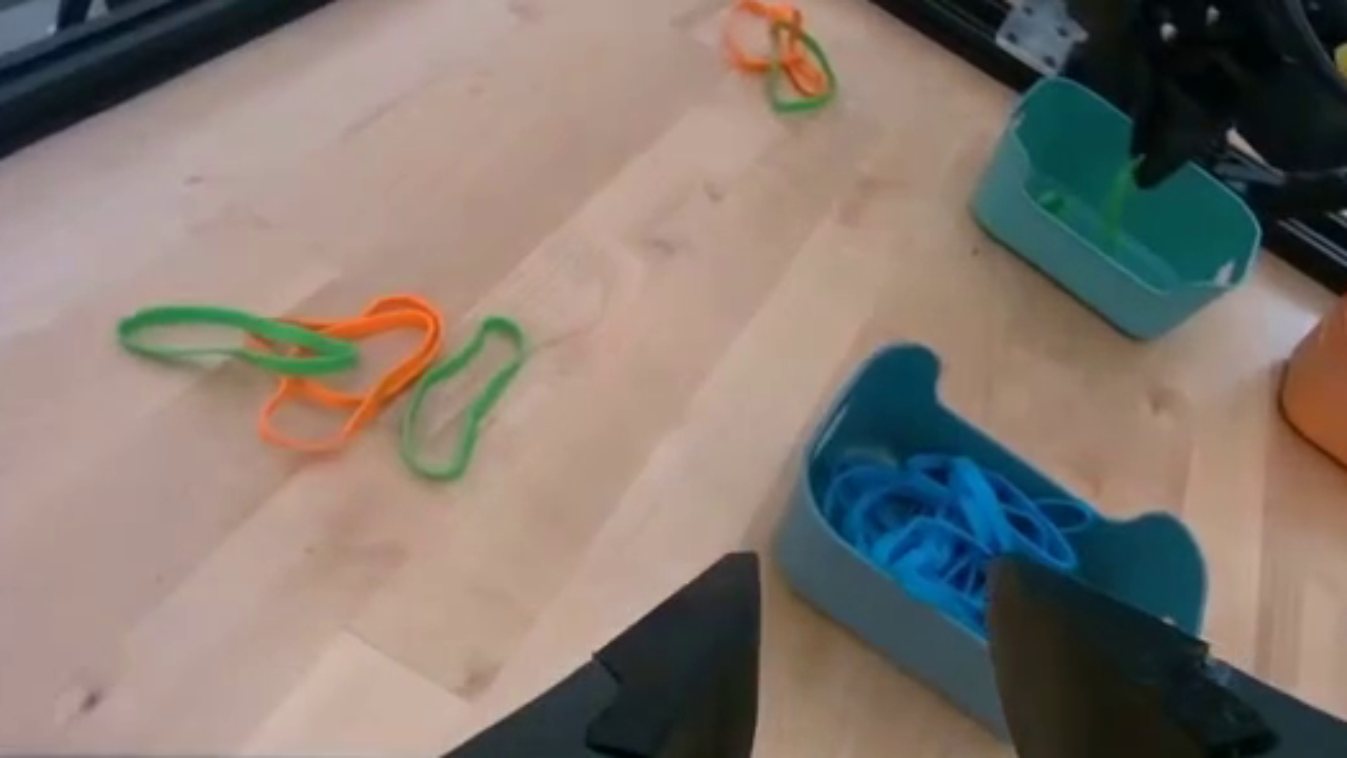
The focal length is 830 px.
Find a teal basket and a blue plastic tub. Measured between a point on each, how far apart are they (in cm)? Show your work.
Teal basket: pixel (1204, 244), depth ~ 50.0 cm
Blue plastic tub: pixel (884, 421), depth ~ 34.7 cm
Offset in the image plane ~ 23.9 cm
Depth offset = 50.0 - 34.7 = 15.3 cm
Total distance = sqrt(offset in the image plane**2 + depth offset**2) = sqrt(23.9**2 + 15.3**2) = 28.4 cm
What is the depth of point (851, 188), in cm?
46.1
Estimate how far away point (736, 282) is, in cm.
39.3
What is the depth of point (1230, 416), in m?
0.474
